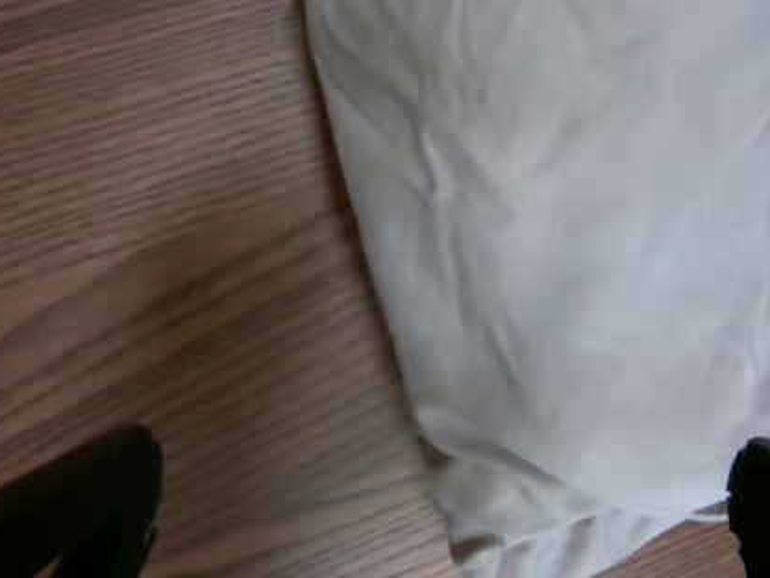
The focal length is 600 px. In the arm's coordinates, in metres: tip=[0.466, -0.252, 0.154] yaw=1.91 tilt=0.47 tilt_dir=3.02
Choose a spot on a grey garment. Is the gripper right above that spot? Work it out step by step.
Grey garment: at (700, 252)
Where the gripper would land: (364, 313)
Error right in the picture ≈ 0.115 m
Error up in the picture ≈ 0.028 m
Picture right, in the arm's axes = (cos(yaw), sin(yaw)) = (cos(1.91), sin(1.91)) = (-0.333, 0.943)
Picture up, in the arm's axes = (-sin(yaw), cos(yaw)) = (-0.943, -0.333)
Move = error right × picture right + error up × picture up = 0.115 × (-0.333, 0.943) + 0.028 × (-0.943, -0.333) = (-0.065, 0.099) m
New position = tip + move = (0.466, -0.252) + (-0.065, 0.099) = (0.401, -0.153) m
Length of the move = √((-0.065)² + 0.099²) = 0.118 m
Lined up (within 0.02 m)? 0.118 ≥ 0.02, so no
